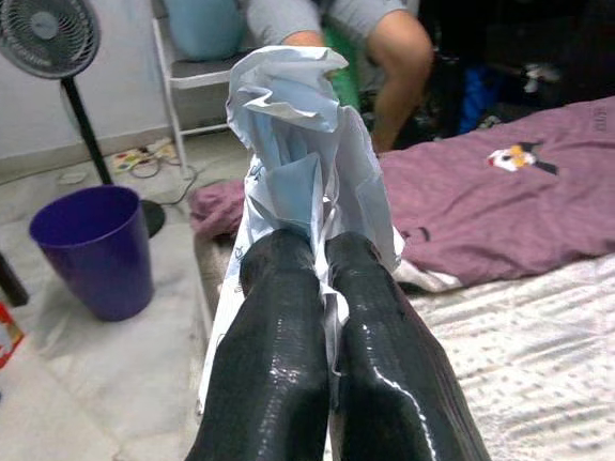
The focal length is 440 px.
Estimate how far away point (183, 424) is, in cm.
89.3
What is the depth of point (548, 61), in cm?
115.0
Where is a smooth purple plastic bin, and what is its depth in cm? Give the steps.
Position in the image: (85, 256)
Edges: (63, 279), (143, 223)
Apparent span = √((143 - 63)² + (279 - 223)²) = 98 px
Actual span ≈ 22.4 cm
Distance = focal length × actual span / apparent span = 440 × 22.4 / 98 = 100.6 cm
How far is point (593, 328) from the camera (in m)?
0.517
